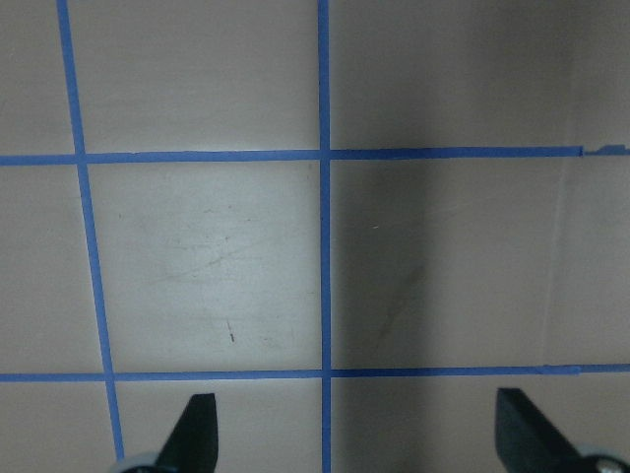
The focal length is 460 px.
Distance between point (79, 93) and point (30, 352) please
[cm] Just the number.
28.5
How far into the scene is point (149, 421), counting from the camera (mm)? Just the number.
521
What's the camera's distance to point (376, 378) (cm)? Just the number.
51.0
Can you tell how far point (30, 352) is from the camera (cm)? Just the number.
49.9
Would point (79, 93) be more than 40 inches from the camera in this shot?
No
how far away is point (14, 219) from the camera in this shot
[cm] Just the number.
46.4
